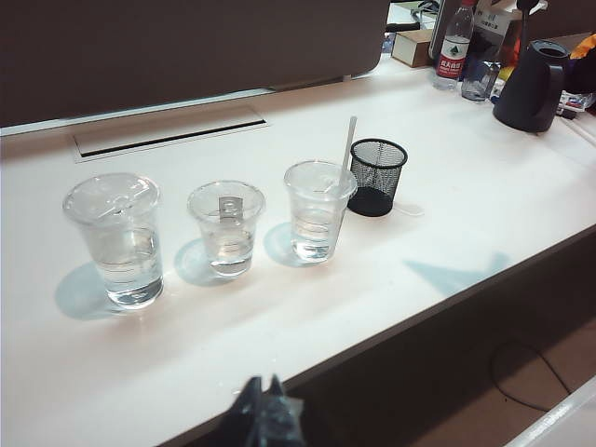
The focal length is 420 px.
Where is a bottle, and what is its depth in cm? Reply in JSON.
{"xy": [458, 34], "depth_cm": 108.1}
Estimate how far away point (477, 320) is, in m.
1.536
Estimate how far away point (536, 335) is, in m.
1.505
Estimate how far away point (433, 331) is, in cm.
148.4
